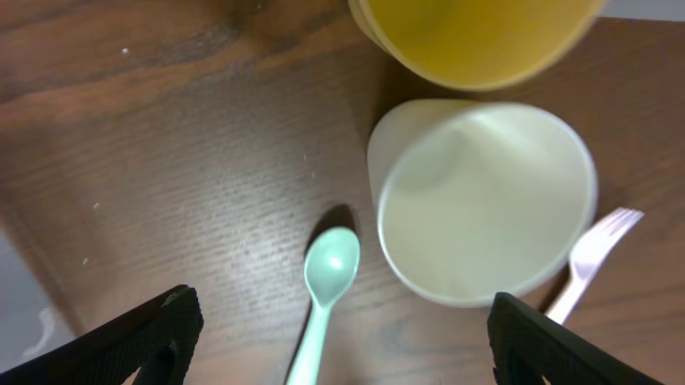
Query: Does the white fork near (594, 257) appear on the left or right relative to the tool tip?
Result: Right
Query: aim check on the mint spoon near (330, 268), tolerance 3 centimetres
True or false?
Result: False
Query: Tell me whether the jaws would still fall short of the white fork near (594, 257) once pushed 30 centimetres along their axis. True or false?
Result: False
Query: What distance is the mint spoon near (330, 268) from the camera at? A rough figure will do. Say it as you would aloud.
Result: Twenty-one centimetres
